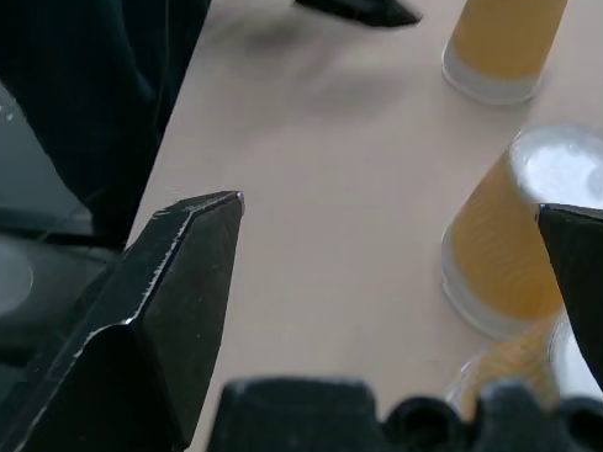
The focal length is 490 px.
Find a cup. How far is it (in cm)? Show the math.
Pixel: (495, 54)
Opposite edges: (465, 5), (553, 37)
Size in pixels = √((553 - 465)² + (37 - 5)²) = 94 px
Actual size ≈ 5.9 cm
Depth = focal length · actual size / size in pixels = 490 · 5.9 / 94 = 30.8 cm
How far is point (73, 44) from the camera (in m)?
0.558
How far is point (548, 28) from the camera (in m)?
0.300
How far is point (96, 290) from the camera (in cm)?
6.3
